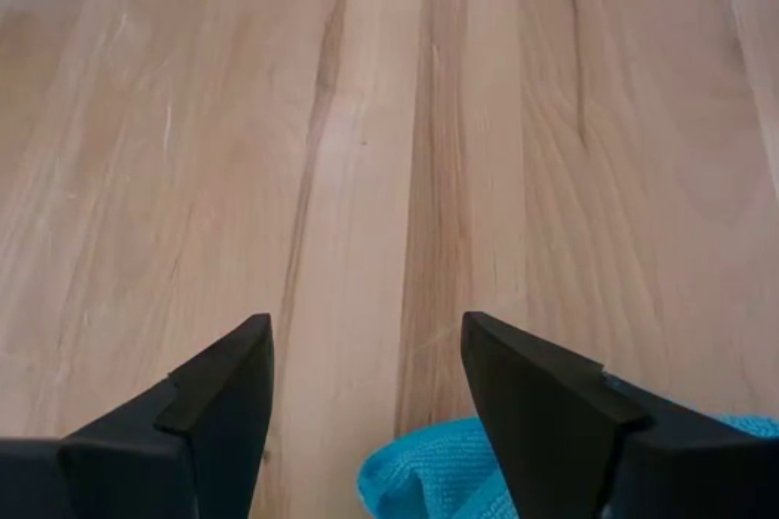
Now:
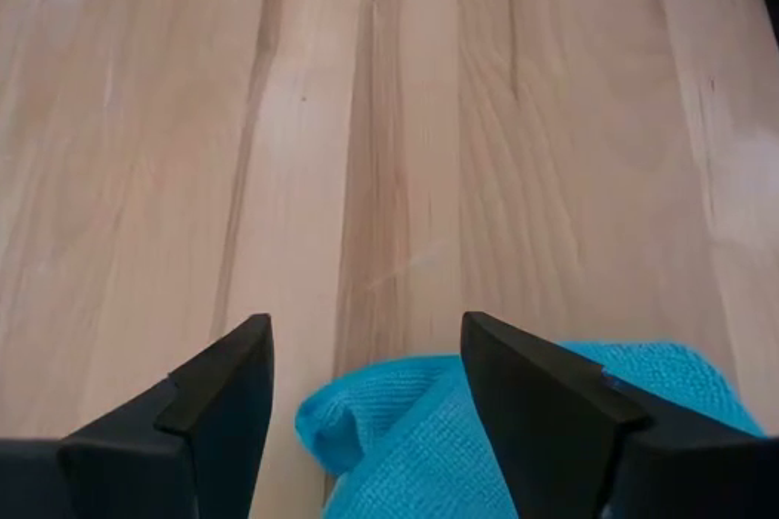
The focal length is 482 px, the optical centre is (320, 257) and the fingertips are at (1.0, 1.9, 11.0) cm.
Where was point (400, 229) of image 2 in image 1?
[464, 279]
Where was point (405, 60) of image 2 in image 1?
[466, 102]
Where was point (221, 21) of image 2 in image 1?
[280, 61]
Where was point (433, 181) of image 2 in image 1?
[497, 229]
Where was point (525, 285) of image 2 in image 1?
[595, 340]
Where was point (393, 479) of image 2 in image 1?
out of view
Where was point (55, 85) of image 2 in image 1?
[117, 123]
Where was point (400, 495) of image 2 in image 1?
out of view
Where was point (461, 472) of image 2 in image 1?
out of view
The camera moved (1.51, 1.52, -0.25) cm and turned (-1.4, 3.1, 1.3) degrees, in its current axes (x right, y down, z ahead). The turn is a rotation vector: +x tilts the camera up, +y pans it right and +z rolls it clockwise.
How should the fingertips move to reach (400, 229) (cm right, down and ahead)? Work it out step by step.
Match in image 1: (464, 279)
Lens distortion: small
Corrected for the turn = (464, 279) rotated by (1.4, -3.1, -1.3) degrees = (436, 264)
Parallax in x = 436 − 400 = 36 px
Pixels from centre = 436 − 320 = 116 px
Depth = (focal length × move right − pixels from centre × move ahead) ÷ parallax = (482 × 1.51 − 116 × (-0.25)) ÷ 36 = (727.82 − (-29)) ÷ 36 = 756.82 ÷ 36 = 21.0 cm
Right of the camera = (x − centre x) × depth ÷ focal length = (400 − 320) × 21.0 ÷ 482 = 3.5 cm
Down from the camera = (y − centre y) × depth ÷ focal length = (229 − 257) × 21.0 ÷ 482 = -1.2 cm
From the fingertips = (right, down, depth) − fingertips = (3.5, -1.2, 21.0) − (1.0, 1.9, 11.0) = (2.5, -3.1, 10.0) cm
Between the fingers? no
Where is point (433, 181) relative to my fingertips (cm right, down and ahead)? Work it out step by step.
Match in image 1: (497, 229)
Lens distortion: small
Corrected for the turn = (497, 229) rotated by (1.4, -3.1, -1.3) degrees = (467, 214)
Parallax in x = 467 − 433 = 34 px
Pixels from centre = 467 − 320 = 147 px
Depth = (focal length × move right − pixels from centre × move ahead) ÷ parallax = (482 × 1.51 − 147 × (-0.25)) ÷ 34 = (727.82 − (-36.75)) ÷ 34 = 764.57 ÷ 34 = 22.5 cm
Right of the camera = (x − centre x) × depth ÷ focal length = (433 − 320) × 22.5 ÷ 482 = 5.3 cm
Down from the camera = (y − centre y) × depth ÷ focal length = (181 − 257) × 22.5 ÷ 482 = -3.5 cm
From the fingertips = (right, down, depth) − fingertips = (5.3, -3.5, 22.5) − (1.0, 1.9, 11.0) = (4.3, -5.4, 11.5) cm
Between the fingers? no
